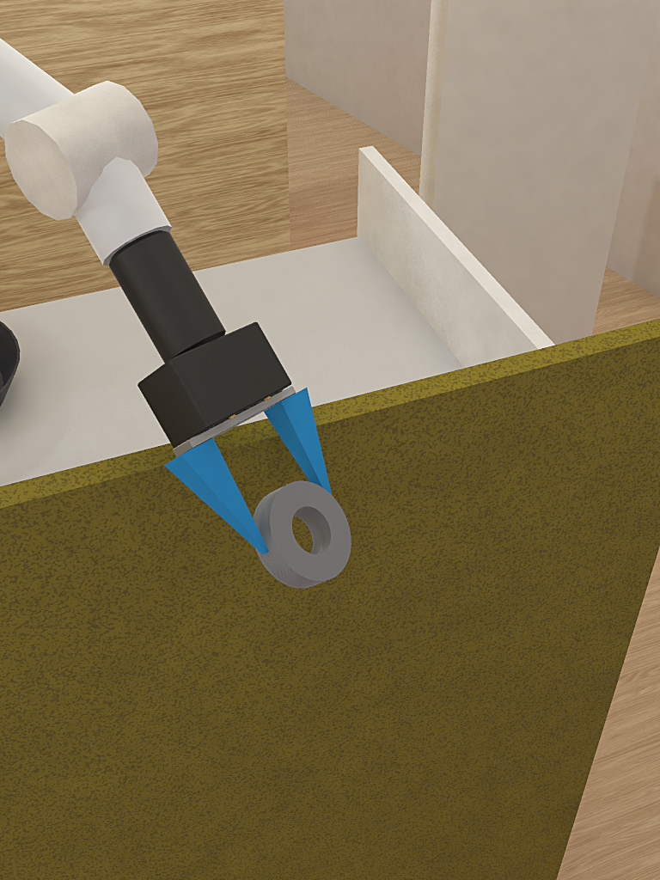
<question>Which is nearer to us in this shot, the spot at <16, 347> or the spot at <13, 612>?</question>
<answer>the spot at <13, 612></answer>
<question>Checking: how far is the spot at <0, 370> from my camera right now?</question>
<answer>~126.5 cm</answer>
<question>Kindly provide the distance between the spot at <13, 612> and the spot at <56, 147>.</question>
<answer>~31.8 cm</answer>
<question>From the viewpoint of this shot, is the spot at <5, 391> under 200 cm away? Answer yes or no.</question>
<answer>yes</answer>
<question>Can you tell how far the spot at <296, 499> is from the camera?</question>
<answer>~68.1 cm</answer>
